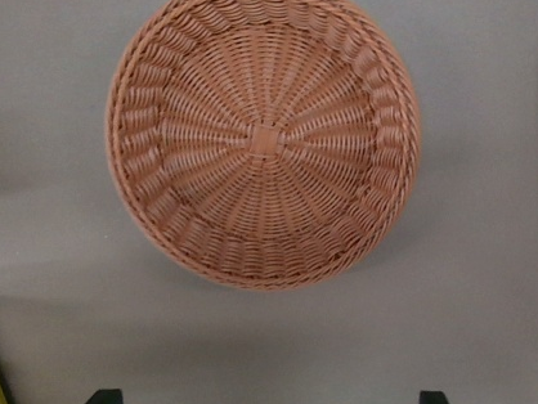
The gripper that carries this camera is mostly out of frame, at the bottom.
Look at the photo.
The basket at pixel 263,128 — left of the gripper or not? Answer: yes
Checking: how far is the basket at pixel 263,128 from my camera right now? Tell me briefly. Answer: 50.0 cm or so.
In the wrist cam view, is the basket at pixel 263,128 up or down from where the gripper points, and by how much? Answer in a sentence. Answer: Shift 10.5 cm up to line up.
